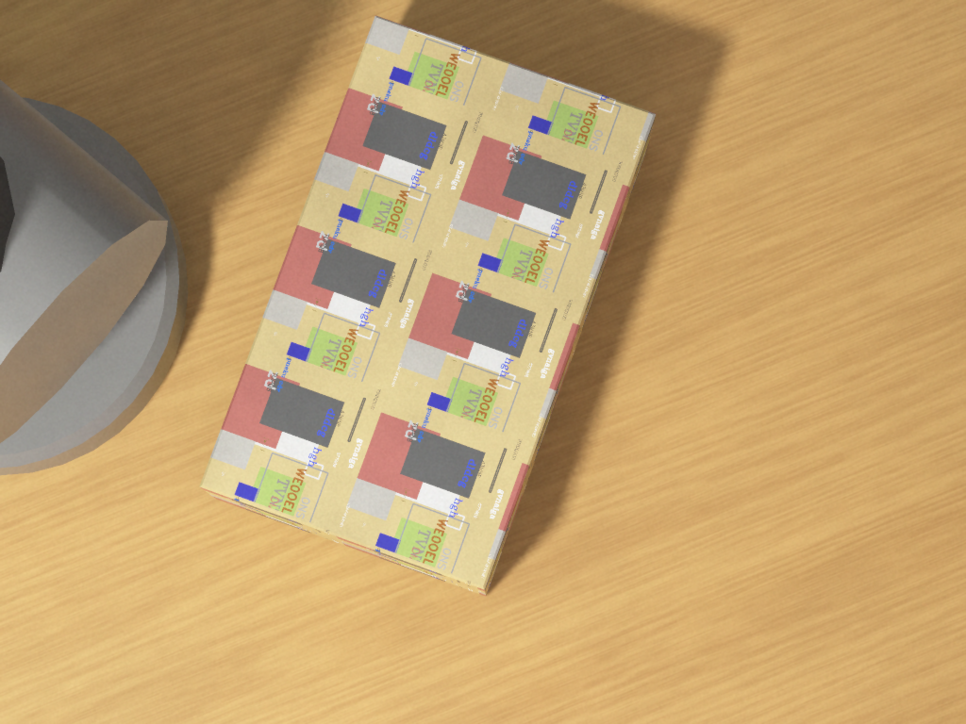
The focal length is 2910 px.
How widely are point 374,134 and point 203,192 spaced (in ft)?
0.283

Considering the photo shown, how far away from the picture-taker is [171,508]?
1.030 meters

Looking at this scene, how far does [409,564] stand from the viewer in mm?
983

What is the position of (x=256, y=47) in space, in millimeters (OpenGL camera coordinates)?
(-82, 114, -1050)

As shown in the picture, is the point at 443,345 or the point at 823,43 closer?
the point at 443,345

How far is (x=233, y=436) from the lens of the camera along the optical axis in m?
0.976

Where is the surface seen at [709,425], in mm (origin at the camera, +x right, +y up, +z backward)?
(81, -23, -1032)

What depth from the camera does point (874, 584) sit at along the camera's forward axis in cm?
102.4

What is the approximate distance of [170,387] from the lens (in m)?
1.035

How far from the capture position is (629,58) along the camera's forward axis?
104.8 cm

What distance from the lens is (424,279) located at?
0.981 meters

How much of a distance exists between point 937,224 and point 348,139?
21.6cm

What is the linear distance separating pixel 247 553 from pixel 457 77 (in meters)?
0.185

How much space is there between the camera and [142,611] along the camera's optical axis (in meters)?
1.026

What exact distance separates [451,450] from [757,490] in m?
0.122

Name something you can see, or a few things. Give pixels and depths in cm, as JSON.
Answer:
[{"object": "box", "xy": [429, 305], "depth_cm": 98.0}]
